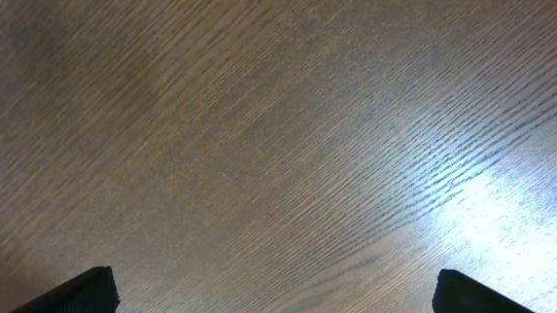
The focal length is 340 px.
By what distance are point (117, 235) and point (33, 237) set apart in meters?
0.06

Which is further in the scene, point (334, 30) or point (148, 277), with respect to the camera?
point (148, 277)

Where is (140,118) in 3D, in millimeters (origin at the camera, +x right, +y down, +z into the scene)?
(-84, -23, 203)

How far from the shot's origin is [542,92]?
0.22 m

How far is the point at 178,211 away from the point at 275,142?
79 mm

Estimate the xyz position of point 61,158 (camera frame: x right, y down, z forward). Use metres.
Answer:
(-0.136, 0.001, 0.204)

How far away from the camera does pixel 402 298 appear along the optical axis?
25.3 cm

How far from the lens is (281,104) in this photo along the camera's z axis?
208 mm

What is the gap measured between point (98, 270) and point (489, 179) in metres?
0.24

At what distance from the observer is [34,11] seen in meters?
0.18

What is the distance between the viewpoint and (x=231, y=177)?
0.22 metres

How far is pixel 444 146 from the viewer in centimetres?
22.5

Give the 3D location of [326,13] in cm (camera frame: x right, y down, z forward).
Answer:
(2.8, -8.4, 19.7)

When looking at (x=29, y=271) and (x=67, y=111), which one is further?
(x=29, y=271)

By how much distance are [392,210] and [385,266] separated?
0.145 feet

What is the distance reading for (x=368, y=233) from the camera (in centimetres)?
23.6

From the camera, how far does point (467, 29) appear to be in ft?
0.68

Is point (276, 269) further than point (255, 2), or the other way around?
point (276, 269)

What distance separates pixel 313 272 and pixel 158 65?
17.4 cm

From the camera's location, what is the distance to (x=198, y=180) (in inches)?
8.49

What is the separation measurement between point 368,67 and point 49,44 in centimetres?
18.7
